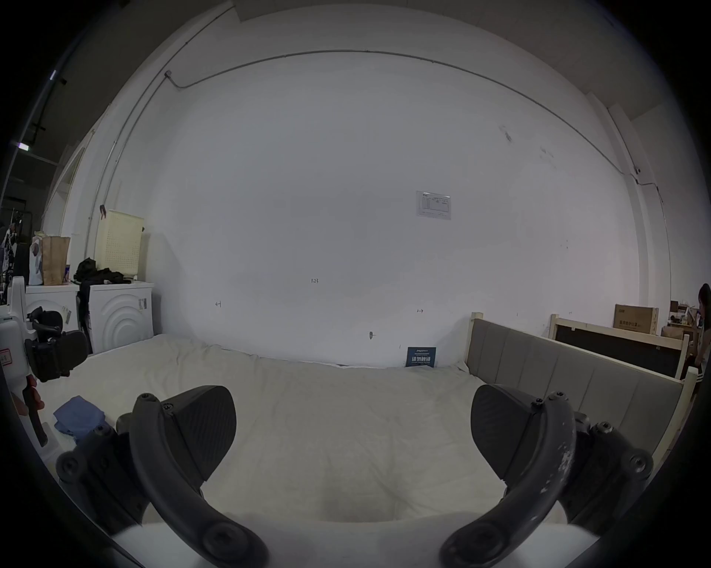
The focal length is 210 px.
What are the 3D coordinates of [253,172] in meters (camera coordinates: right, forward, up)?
(-0.677, 1.165, 0.750)

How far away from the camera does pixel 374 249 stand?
116.7 cm

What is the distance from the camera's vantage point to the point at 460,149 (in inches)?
45.69

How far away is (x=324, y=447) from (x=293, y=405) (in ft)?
0.784

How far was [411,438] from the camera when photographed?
50.6cm

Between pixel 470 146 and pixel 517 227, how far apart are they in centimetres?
67.1

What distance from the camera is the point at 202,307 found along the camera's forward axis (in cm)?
116.6

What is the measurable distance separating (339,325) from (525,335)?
92.5 centimetres

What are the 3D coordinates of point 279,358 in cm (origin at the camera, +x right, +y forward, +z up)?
(-45.4, 115.8, -44.0)

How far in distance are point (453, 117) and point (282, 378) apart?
2.055 metres

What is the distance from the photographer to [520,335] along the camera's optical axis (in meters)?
0.668

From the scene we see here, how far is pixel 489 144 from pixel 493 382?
5.345 feet

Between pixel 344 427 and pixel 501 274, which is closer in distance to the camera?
pixel 344 427

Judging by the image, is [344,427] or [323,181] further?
[323,181]

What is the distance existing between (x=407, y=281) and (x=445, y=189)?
0.649 metres

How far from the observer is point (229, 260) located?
116.8cm

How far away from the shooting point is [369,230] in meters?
1.167

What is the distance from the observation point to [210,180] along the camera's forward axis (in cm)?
116.6

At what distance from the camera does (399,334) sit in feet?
3.823

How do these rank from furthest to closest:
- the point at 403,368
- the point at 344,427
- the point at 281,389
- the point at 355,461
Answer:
the point at 403,368 > the point at 281,389 > the point at 344,427 > the point at 355,461

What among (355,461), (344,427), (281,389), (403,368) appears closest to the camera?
(355,461)

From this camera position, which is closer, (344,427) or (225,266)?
(344,427)

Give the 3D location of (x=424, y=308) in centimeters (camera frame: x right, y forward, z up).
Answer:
(39.8, 116.7, -14.0)
